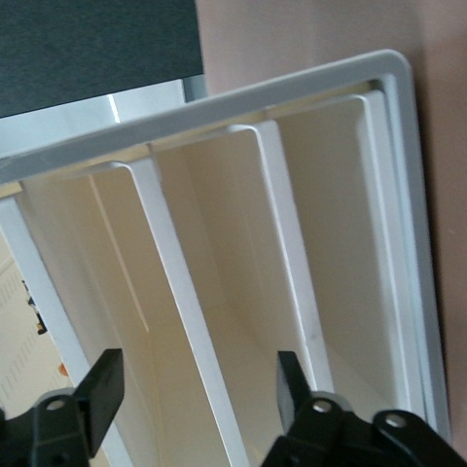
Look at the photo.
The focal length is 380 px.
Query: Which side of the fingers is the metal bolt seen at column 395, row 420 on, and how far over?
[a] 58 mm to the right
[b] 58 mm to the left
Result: a
